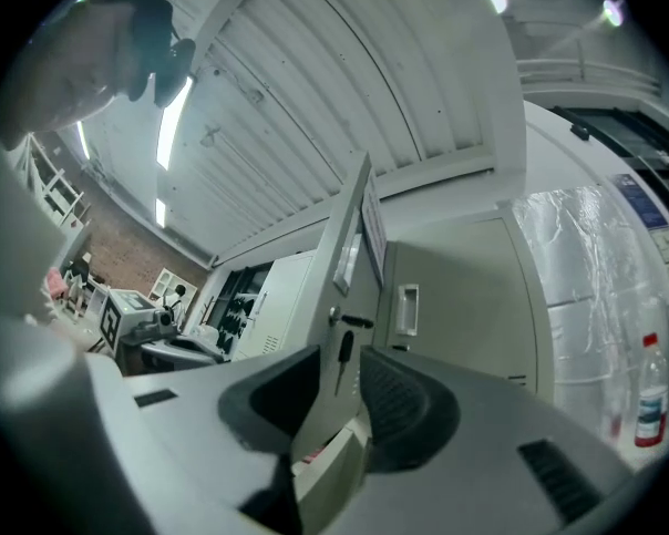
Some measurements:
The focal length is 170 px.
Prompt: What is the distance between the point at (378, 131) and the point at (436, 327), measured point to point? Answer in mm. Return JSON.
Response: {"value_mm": 1342}

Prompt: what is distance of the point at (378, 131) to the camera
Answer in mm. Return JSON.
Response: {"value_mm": 999}

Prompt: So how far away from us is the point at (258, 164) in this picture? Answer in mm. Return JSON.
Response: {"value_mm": 1480}

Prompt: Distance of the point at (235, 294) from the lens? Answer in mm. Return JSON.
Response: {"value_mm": 2998}

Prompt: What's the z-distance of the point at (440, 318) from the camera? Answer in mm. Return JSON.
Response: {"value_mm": 264}

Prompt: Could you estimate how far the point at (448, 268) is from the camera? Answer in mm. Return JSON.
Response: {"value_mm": 300}

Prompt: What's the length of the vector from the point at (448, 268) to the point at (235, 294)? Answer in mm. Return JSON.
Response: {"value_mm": 3501}

